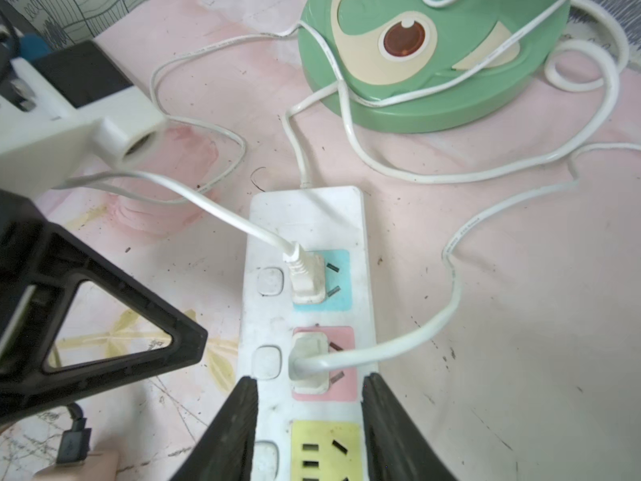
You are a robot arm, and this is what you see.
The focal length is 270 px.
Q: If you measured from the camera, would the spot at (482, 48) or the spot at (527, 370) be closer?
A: The spot at (527, 370) is closest.
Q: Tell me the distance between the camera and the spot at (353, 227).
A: About 173 millimeters from the camera.
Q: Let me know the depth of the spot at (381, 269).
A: Depth: 192 millimeters.
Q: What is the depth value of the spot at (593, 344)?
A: The depth is 168 millimeters.
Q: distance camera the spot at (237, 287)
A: Depth: 197 millimeters.
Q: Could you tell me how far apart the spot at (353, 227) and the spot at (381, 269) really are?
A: 39 millimeters
